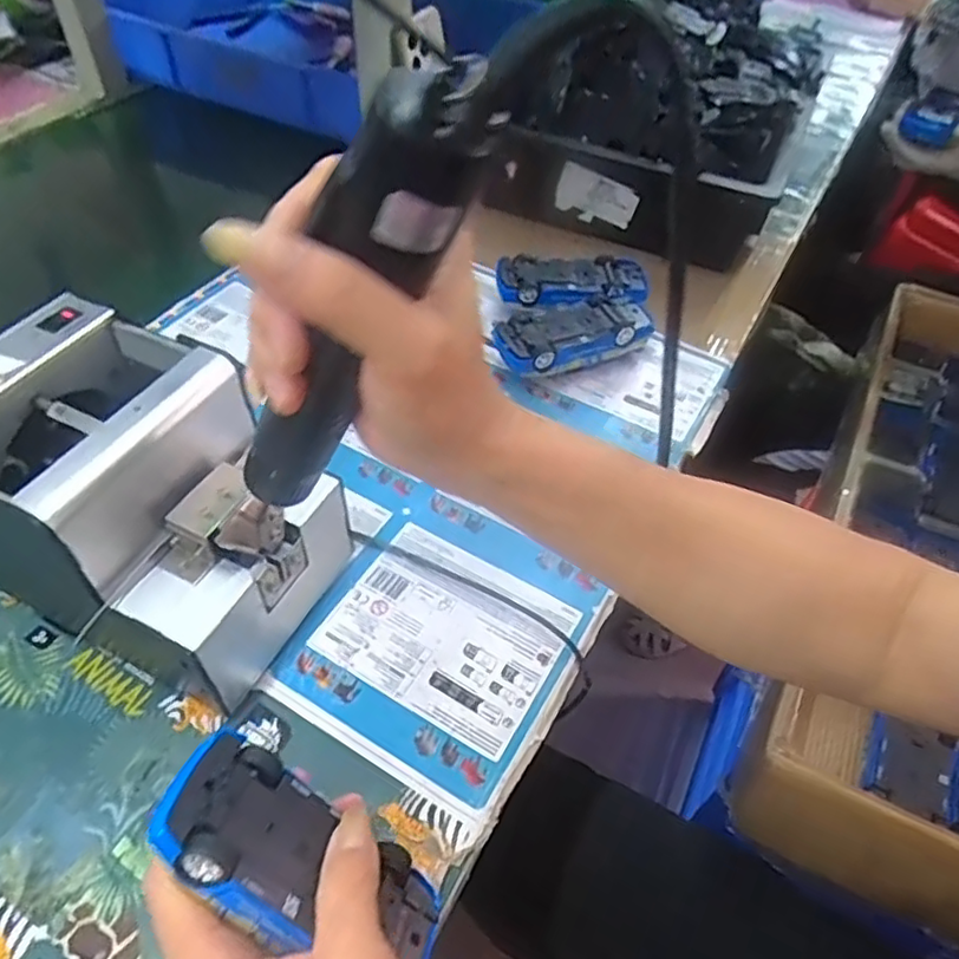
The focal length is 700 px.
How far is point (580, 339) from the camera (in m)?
0.549
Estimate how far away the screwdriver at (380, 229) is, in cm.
25.4
